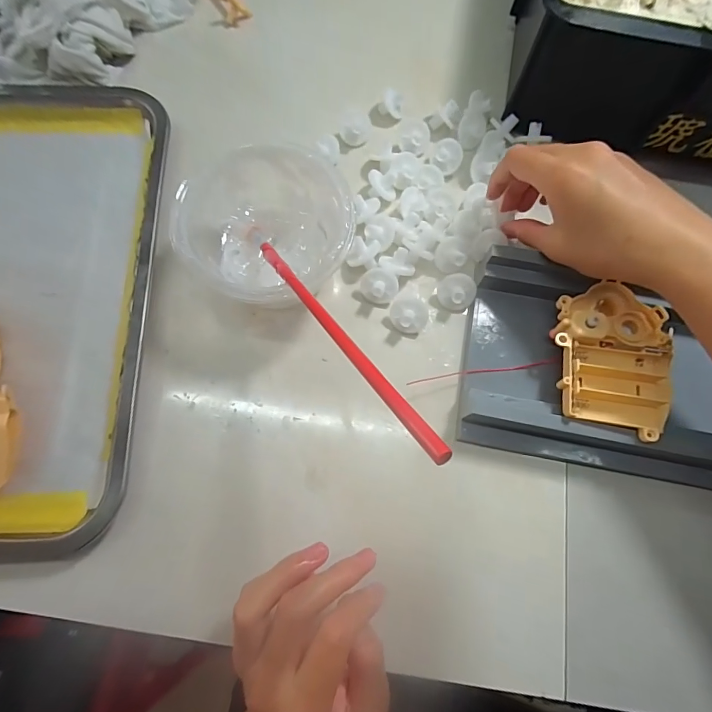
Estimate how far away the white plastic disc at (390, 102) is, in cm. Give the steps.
Opposite edges: (392, 88), (392, 118)
Physical size ≈ 2.6 cm
Size in the image = 118 − 88 = 30 px
Focal length ≈ 400 px
Distance = focal length × physical size ÷ size in the image = 400 × 2.6 ÷ 30 = 34.7 cm
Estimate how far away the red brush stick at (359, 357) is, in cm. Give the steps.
Opposite edges: (262, 244), (448, 461)
Physical size ≈ 14.3 cm
Size in the image = √((448 − 262)² + (461 − 244)²) = 286 px
Distance = focal length × physical size ÷ size in the image = 400 × 14.3 ÷ 286 = 20.0 cm
